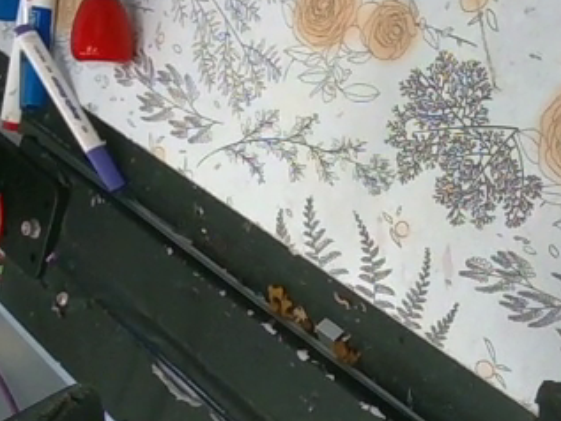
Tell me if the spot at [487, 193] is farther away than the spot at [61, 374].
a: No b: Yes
a
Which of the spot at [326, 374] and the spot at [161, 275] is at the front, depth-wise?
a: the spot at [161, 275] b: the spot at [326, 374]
b
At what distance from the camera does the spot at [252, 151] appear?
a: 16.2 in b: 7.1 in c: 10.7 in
a
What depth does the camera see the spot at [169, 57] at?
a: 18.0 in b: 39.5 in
a
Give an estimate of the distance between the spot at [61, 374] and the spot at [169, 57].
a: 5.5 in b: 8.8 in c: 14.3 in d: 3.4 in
b
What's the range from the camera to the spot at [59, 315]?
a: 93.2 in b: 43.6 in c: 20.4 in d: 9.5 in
c
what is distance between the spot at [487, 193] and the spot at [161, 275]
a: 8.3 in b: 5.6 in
a
